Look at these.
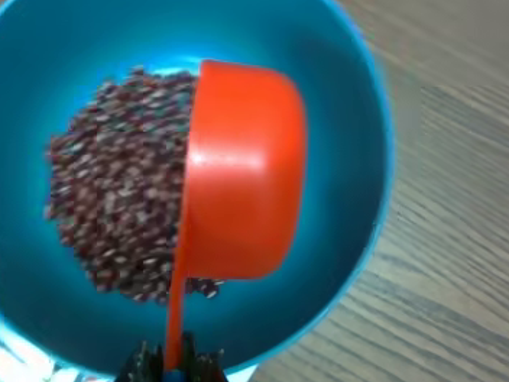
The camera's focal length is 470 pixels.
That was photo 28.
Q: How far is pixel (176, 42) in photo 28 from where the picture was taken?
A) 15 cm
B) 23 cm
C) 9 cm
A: B) 23 cm
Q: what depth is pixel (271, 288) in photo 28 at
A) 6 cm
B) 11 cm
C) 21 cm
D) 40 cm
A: C) 21 cm
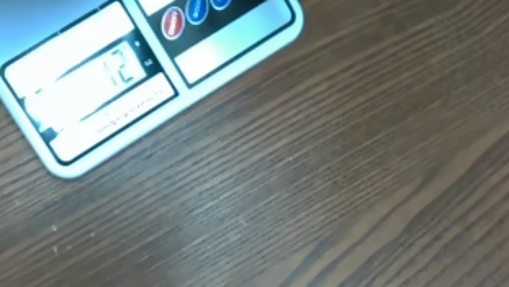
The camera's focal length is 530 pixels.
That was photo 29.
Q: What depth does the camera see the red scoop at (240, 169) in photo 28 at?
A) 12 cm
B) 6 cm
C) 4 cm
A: A) 12 cm
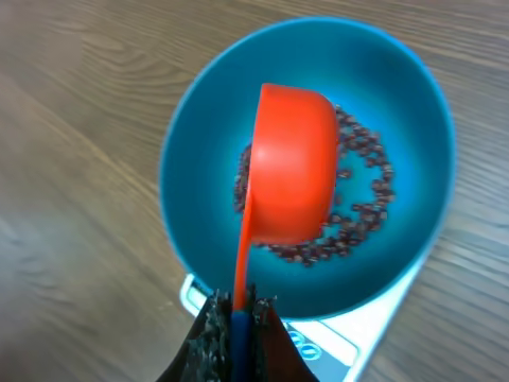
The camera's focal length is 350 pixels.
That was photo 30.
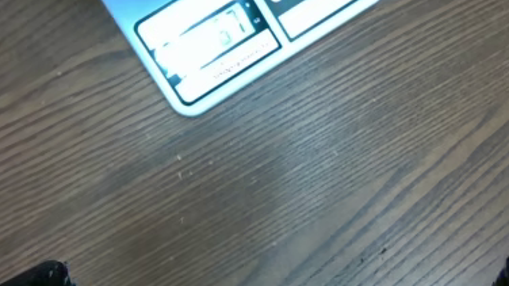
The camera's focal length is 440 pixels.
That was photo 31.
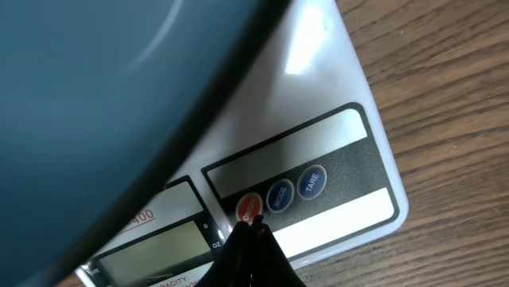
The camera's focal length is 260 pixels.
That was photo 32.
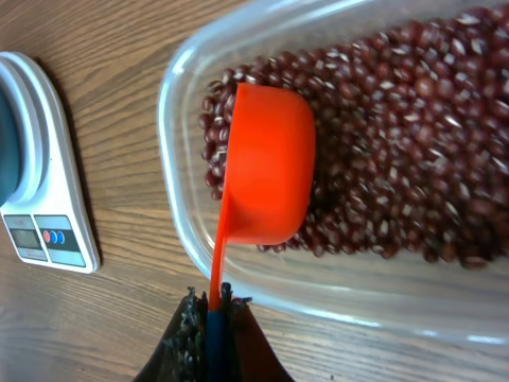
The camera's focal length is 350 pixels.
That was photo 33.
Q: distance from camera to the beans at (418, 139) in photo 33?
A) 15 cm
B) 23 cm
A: A) 15 cm
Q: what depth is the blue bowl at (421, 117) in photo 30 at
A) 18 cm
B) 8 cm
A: A) 18 cm
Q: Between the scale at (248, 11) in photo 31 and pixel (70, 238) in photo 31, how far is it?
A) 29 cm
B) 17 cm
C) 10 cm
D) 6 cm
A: B) 17 cm
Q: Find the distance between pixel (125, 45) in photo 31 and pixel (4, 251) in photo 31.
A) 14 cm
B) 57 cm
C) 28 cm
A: A) 14 cm
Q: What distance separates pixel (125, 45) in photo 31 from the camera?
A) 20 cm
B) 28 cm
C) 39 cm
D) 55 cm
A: B) 28 cm
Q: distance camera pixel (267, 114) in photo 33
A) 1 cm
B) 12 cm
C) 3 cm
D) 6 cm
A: B) 12 cm
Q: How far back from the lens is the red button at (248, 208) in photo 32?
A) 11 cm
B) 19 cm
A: A) 11 cm
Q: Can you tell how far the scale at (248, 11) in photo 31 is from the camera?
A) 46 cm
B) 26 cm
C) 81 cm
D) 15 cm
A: B) 26 cm
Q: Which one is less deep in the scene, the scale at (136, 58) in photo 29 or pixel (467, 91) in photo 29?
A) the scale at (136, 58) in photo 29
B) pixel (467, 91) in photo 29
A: A) the scale at (136, 58) in photo 29
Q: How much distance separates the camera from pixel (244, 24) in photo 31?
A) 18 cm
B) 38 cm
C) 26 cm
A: C) 26 cm
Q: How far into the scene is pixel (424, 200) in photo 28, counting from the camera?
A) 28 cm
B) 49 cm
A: A) 28 cm
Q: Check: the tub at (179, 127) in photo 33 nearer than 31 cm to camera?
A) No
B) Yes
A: B) Yes
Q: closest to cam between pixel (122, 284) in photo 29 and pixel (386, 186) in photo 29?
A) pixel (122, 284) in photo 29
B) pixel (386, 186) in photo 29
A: A) pixel (122, 284) in photo 29
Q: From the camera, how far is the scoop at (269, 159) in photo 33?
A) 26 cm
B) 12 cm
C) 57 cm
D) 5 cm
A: B) 12 cm
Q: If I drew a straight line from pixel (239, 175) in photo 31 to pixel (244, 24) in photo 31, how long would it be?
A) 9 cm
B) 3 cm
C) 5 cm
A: A) 9 cm
